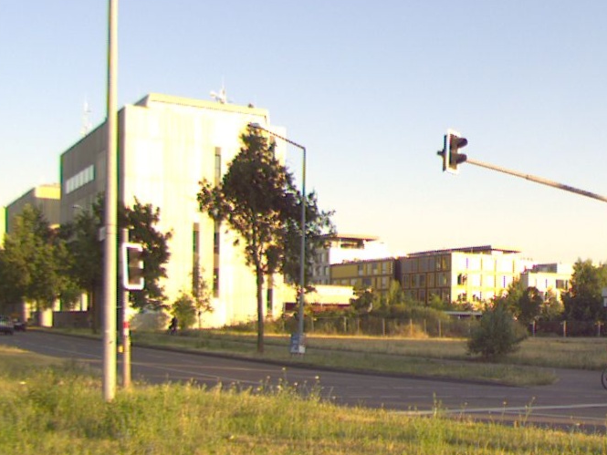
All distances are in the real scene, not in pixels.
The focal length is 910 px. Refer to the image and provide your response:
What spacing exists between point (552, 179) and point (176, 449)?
54.5ft

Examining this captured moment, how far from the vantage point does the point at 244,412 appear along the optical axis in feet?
43.0

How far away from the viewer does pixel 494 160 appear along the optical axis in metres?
22.8

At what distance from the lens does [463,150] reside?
70.9 ft

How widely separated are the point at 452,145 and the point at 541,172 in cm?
322

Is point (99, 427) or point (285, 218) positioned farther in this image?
point (285, 218)

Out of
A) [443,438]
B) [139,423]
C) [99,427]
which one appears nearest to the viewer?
[443,438]

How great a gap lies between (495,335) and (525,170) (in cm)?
1769

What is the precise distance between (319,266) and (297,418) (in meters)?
36.0

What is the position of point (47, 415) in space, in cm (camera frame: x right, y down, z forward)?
(-332, 245, 1303)

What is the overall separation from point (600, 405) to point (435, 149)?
7.19 m

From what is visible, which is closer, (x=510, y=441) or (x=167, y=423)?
(x=510, y=441)

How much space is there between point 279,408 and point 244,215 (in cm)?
3229

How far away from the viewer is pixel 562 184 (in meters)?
23.9

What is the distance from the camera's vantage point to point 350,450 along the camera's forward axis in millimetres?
9135

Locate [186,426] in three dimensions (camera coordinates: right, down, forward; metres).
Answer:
(-1.37, 2.31, 11.32)

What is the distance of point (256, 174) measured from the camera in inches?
1764

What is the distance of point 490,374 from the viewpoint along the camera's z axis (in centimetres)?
2824

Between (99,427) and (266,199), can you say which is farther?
(266,199)

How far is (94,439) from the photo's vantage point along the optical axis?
10.4 metres

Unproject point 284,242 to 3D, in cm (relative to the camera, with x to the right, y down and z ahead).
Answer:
(-77, 70, 4642)

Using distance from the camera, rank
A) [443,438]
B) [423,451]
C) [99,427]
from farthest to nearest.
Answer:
[99,427] > [443,438] > [423,451]

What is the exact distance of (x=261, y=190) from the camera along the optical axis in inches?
1826
